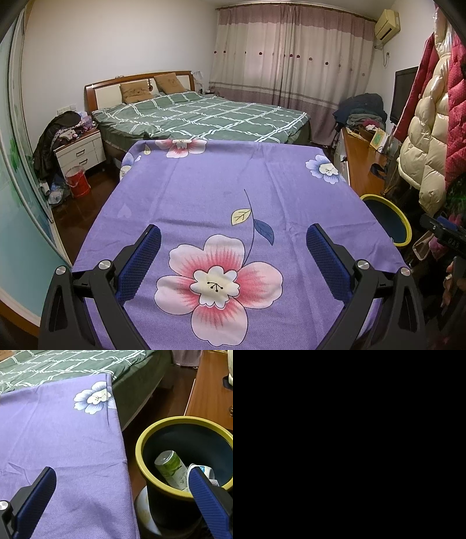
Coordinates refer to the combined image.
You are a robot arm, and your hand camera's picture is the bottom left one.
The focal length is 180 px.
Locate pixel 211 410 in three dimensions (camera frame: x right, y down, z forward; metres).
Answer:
(0.389, -0.130, 0.643)

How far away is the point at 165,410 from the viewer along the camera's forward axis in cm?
174.5

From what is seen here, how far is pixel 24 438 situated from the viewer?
355 mm

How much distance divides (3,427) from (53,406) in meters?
0.153

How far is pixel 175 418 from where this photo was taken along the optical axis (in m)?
0.421

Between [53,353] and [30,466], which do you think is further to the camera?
[53,353]

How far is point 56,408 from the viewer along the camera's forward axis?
0.432m

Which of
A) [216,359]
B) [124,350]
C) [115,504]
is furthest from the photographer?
[124,350]

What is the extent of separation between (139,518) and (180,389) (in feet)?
6.349

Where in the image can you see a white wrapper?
[208, 470]

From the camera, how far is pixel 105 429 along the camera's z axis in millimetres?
341

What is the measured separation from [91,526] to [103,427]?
199mm

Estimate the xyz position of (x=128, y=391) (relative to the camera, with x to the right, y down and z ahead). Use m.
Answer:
(0.078, -0.353, 1.151)

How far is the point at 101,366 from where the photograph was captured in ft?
3.666

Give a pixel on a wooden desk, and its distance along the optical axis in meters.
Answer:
(207, 389), 0.781 meters

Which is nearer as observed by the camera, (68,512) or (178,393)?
(68,512)

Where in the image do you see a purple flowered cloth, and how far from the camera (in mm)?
(42,441), 343 mm

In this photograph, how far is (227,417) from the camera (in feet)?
1.947

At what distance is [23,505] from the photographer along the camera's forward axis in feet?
0.251

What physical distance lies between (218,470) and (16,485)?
1.452 feet
